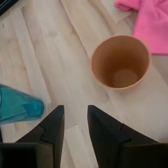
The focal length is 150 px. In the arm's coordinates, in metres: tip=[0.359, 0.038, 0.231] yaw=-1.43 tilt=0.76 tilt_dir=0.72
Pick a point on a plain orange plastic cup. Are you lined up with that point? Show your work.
Plain orange plastic cup: pixel (120, 61)
Where the gripper would land, going straight down: (122, 120)
Offset right in the picture ≈ 0.013 m
Offset up in the picture ≈ 0.112 m
Picture right, in the arm's axes = (cos(yaw), sin(yaw)) = (cos(-1.43), sin(-1.43)) = (0.140, -0.990)
Picture up, in the arm's axes = (-sin(yaw), cos(yaw)) = (0.990, 0.140)
Move = offset right * picture right + offset up * picture up = 0.013 * (0.140, -0.990) + 0.112 * (0.990, 0.140) = (0.113, 0.003) m
New position = tip + move = (0.359, 0.038) + (0.113, 0.003) = (0.472, 0.041) m
Length of the move = sqrt(0.113^2 + 0.003^2) = 0.113 m
Lined up (within 0.02 m)? 0.113 >= 0.02, so no
